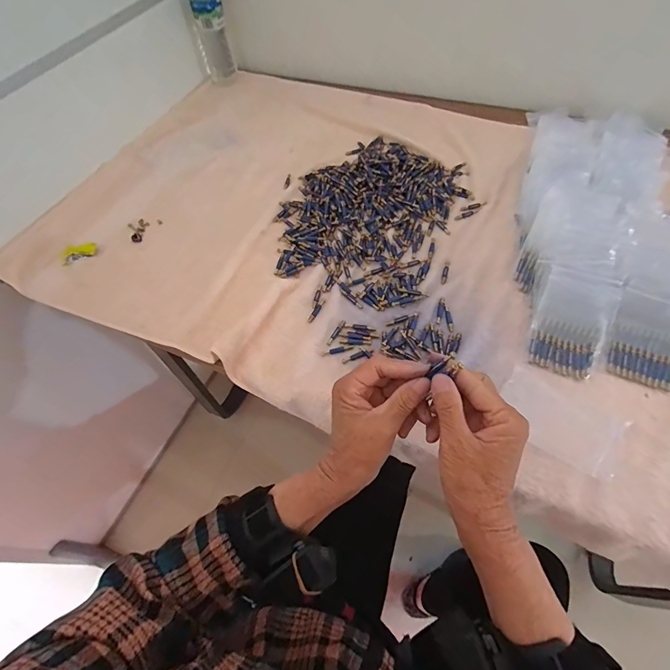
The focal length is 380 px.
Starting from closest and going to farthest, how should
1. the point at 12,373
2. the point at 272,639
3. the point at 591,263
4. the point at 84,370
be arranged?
the point at 272,639
the point at 591,263
the point at 12,373
the point at 84,370

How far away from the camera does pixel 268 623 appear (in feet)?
1.298

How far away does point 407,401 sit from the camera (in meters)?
0.304

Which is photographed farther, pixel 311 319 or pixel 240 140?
pixel 240 140

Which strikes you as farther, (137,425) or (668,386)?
(137,425)

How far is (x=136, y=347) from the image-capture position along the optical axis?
855 mm

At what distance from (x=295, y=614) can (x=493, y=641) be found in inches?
8.95

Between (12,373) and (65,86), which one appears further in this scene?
(12,373)

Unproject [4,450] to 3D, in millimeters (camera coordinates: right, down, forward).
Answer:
(-663, 232, 756)

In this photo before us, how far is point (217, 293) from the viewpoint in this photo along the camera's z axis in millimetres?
522

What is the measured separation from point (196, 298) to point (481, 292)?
0.384 meters

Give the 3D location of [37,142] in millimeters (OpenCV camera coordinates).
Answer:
(-508, -328, 642)

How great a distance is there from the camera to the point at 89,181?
671mm

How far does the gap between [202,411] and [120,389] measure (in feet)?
1.207

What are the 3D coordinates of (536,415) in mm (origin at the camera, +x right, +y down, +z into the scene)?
(213, 85, 398)

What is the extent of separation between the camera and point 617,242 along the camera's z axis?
447mm

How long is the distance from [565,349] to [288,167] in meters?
0.521

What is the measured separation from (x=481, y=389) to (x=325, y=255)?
1.073 ft

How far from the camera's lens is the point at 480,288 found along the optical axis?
0.500m

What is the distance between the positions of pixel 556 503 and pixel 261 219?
0.535 m

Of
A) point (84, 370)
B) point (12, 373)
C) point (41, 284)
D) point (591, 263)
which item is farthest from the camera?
point (84, 370)

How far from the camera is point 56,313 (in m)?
0.679

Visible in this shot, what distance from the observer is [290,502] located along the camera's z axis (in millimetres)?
313
